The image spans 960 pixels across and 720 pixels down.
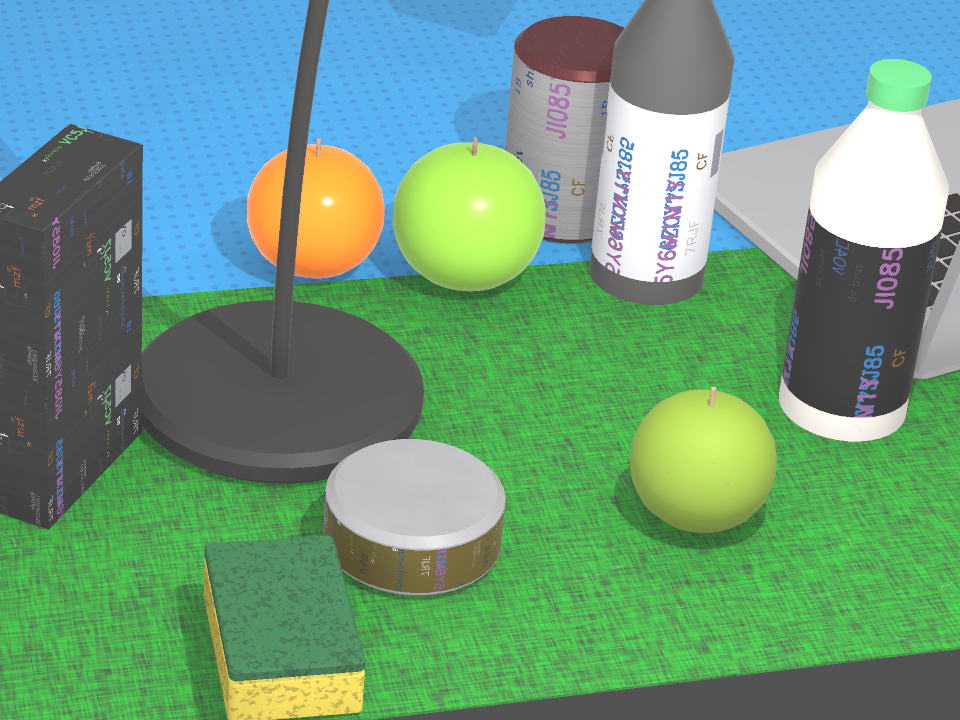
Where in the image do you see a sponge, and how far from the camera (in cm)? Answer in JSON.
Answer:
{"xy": [283, 629], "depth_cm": 122.0}

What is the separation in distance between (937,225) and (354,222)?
1.028ft

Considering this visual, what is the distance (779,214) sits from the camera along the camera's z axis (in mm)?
1588

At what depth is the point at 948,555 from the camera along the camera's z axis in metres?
1.35

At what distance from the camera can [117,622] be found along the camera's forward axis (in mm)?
1263

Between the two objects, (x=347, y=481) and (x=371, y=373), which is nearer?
(x=347, y=481)

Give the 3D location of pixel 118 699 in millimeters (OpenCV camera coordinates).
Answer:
(-159, 149, 1220)

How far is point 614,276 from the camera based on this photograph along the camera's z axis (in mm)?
1518

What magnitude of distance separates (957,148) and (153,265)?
1.624ft

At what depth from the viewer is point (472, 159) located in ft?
4.87

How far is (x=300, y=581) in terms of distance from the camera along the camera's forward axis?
1.25m

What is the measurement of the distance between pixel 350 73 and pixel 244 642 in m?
0.59

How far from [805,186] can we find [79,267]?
515 mm

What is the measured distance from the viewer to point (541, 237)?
1.50m

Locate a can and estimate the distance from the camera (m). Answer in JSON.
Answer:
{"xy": [414, 516], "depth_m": 1.288}

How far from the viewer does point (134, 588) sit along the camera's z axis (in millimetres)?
1285

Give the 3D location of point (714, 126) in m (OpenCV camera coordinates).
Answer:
(0.124, -0.124, 1.470)

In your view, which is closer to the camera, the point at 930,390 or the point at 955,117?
the point at 930,390
